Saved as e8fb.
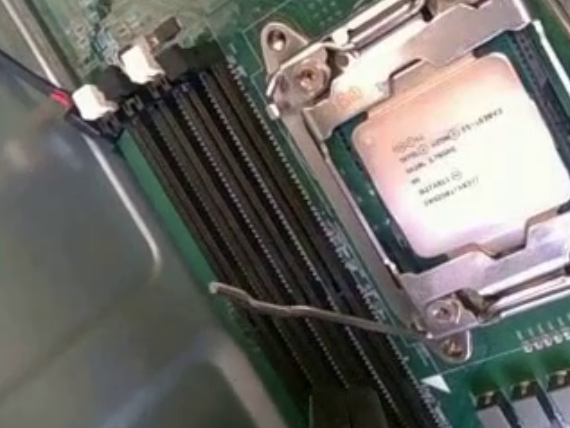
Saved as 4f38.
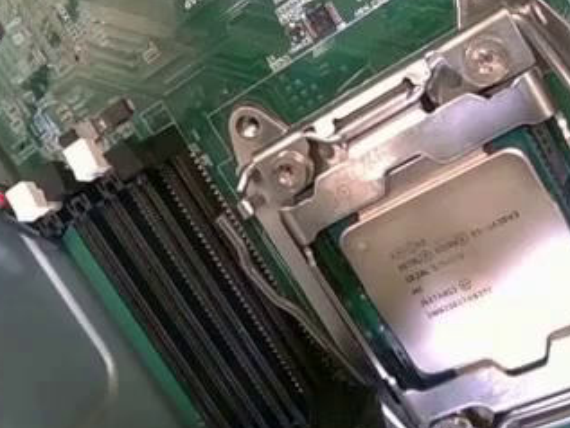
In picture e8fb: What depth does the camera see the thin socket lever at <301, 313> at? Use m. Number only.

0.206

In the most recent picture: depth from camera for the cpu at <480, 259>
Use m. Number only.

0.143

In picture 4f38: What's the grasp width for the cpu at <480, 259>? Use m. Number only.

0.043

